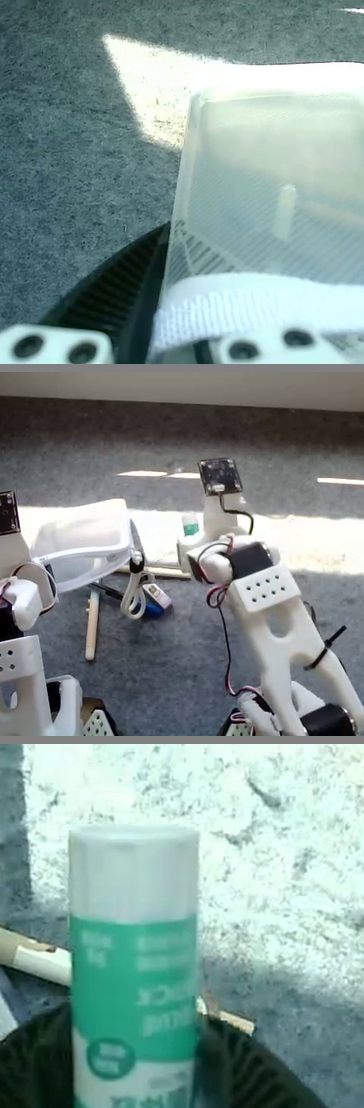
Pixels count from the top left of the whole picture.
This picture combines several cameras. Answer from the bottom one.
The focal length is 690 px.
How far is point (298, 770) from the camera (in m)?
0.23
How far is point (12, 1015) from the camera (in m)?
0.21
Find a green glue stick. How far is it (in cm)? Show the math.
Location: (131, 927)
Endpoints: (73, 1045), (195, 1045)
Apparent size = 195 - 73 = 122 px
Actual size: about 2.0 cm
Depth = focal length * actual size / apparent size = 690 * 2.0 / 122 = 11.3 cm
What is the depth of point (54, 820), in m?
0.23
